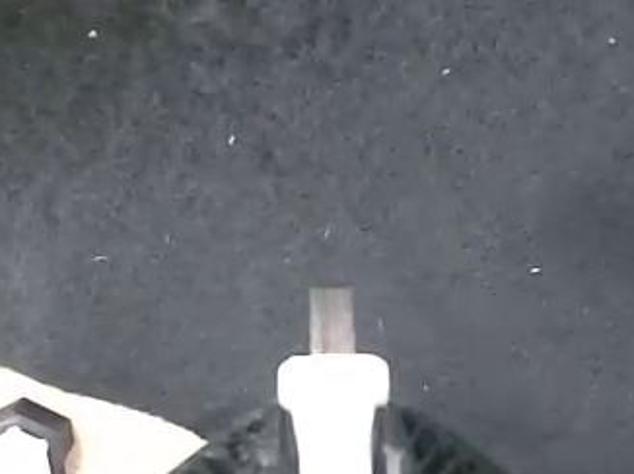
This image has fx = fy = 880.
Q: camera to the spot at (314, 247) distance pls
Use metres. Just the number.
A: 0.198
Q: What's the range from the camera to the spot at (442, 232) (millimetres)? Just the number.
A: 192
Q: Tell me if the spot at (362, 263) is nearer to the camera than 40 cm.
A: yes
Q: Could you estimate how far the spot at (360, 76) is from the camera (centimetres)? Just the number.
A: 18.1
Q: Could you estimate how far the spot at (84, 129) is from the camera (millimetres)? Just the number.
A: 191
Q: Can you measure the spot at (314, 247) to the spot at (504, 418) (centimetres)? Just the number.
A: 6.3
